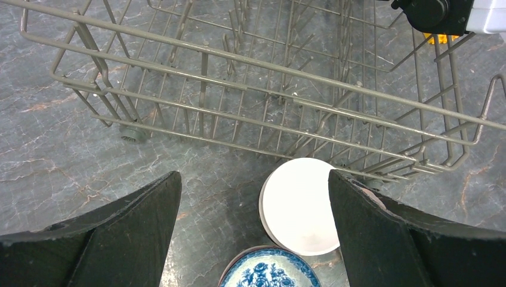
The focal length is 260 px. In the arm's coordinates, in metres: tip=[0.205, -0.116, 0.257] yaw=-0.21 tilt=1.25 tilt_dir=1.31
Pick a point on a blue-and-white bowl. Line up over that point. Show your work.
Blue-and-white bowl: at (268, 272)
Going straight down, the gripper lands at: (227, 216)
Offset right in the picture: about 0.050 m
Offset up in the picture: about -0.070 m
Picture right, in the arm's axes = (cos(yaw), sin(yaw)) = (cos(-0.21), sin(-0.21)) = (0.978, -0.208)
Picture up, in the arm's axes = (-sin(yaw), cos(yaw)) = (0.208, 0.978)
Move = offset right * picture right + offset up * picture up = 0.050 * (0.978, -0.208) + (-0.070) * (0.208, 0.978) = (0.034, -0.079) m
New position = tip + move = (0.205, -0.116) + (0.034, -0.079) = (0.239, -0.195) m
Distance to move = sqrt(0.034^2 + (-0.079)^2) = 0.086 m
Lined up already (within 0.02 m)? 0.086 >= 0.02, so no
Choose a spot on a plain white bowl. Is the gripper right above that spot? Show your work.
Plain white bowl: at (301, 206)
Going straight down, the gripper lands at: (227, 216)
Offset right in the picture: about 0.079 m
Offset up in the picture: about 0.004 m
Picture right, in the arm's axes = (cos(yaw), sin(yaw)) = (cos(-0.21), sin(-0.21)) = (0.978, -0.208)
Picture up, in the arm's axes = (-sin(yaw), cos(yaw)) = (0.208, 0.978)
Move = offset right * picture right + offset up * picture up = 0.079 * (0.978, -0.208) + 0.004 * (0.208, 0.978) = (0.078, -0.013) m
New position = tip + move = (0.205, -0.116) + (0.078, -0.013) = (0.283, -0.129) m
Distance to move = sqrt(0.078^2 + (-0.013)^2) = 0.079 m
Lined up (within 0.02 m)? 0.079 >= 0.02, so no
